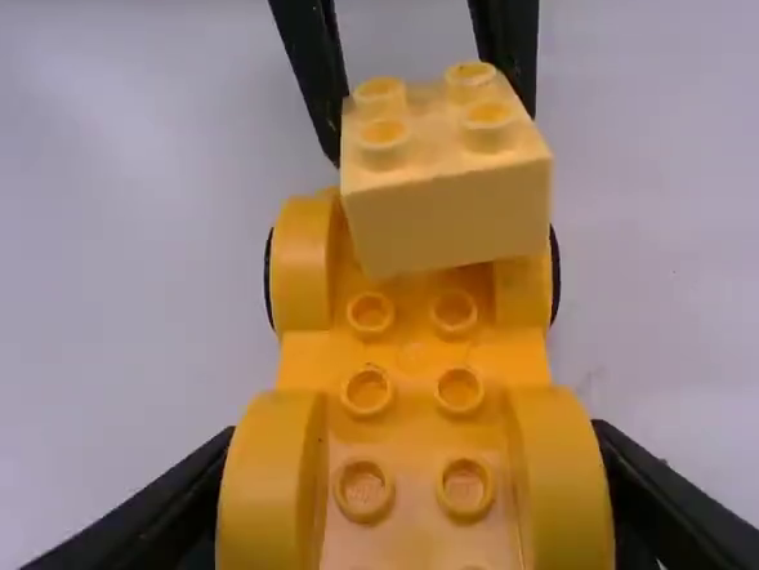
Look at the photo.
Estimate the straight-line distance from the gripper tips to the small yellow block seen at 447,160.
5.4 cm
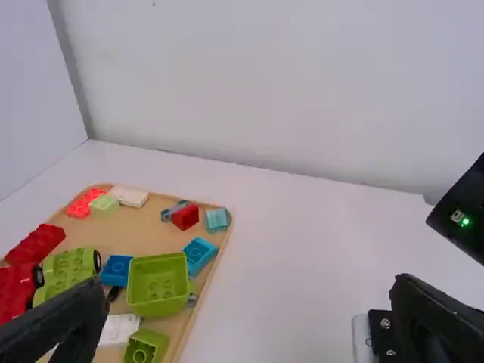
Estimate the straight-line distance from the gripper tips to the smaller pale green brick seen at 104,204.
42.8 cm
